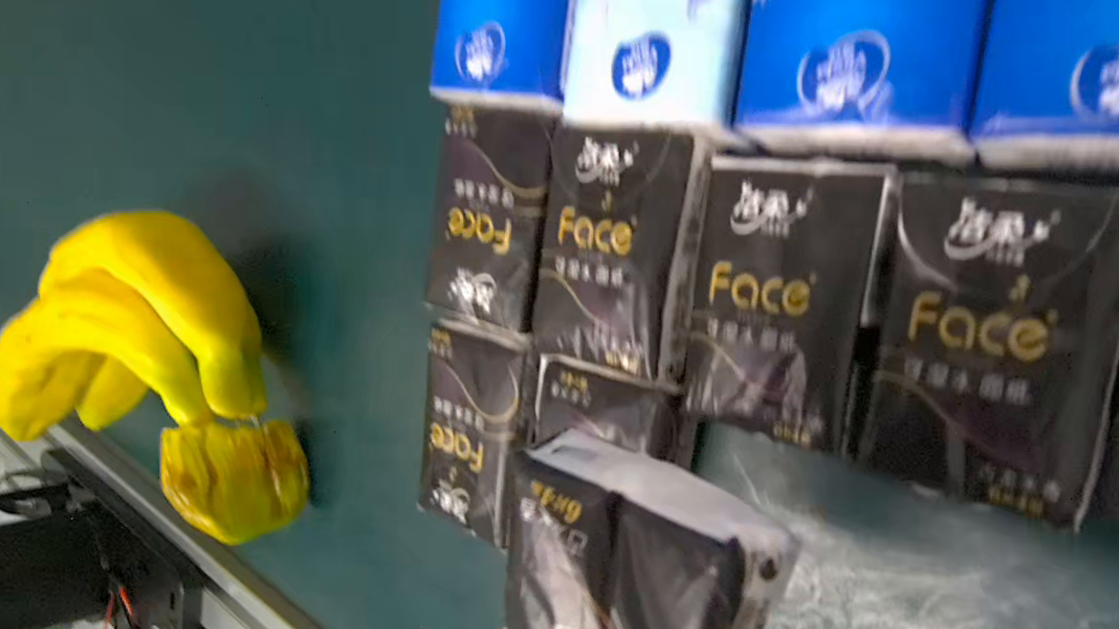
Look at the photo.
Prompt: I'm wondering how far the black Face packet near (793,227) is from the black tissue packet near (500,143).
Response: Around 9.7cm

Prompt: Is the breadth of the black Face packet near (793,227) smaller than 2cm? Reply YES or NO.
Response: NO

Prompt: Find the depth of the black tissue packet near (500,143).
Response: Around 19.6cm

